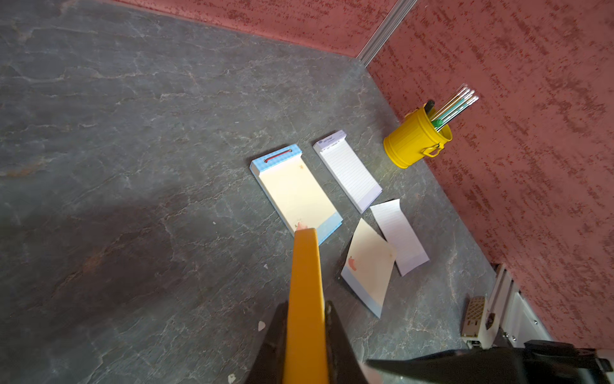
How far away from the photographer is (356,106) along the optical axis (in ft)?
1.856

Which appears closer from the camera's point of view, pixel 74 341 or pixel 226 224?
pixel 74 341

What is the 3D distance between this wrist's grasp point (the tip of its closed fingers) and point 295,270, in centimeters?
1.8

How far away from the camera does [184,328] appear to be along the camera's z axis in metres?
0.204

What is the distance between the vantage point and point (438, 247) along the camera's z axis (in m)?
0.478

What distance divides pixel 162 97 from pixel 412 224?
0.496 metres

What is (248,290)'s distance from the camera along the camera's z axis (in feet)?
0.808

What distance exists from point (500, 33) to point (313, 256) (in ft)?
2.364

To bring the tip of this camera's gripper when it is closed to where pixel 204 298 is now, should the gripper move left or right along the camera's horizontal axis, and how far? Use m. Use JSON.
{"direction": "left", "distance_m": 0.104}

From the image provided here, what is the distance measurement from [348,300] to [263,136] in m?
0.270

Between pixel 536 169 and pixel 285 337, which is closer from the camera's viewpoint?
pixel 285 337

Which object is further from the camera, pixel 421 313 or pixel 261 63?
pixel 261 63

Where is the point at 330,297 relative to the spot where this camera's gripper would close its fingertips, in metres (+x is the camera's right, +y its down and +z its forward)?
(0.035, 0.087, 0.200)

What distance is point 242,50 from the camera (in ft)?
1.404

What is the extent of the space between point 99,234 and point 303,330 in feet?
0.754

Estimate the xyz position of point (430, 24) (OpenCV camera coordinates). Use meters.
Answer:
(0.357, -0.441, 0.610)

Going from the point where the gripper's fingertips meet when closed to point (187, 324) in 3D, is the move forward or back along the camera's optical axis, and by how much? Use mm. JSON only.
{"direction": "forward", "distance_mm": 111}

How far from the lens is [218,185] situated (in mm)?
281

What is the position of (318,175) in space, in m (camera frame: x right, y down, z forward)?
(0.025, -0.026, 0.386)

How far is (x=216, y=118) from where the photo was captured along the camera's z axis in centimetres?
32.6

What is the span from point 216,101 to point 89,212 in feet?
0.695

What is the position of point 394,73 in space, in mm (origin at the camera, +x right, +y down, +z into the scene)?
(296, -359, 708)

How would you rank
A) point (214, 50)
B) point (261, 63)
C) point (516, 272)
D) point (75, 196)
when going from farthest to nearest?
point (516, 272), point (261, 63), point (214, 50), point (75, 196)

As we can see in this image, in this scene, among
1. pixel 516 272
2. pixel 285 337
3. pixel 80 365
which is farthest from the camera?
pixel 516 272

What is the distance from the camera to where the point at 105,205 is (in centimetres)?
21.3

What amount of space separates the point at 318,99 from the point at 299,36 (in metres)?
0.204

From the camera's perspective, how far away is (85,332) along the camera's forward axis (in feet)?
0.565
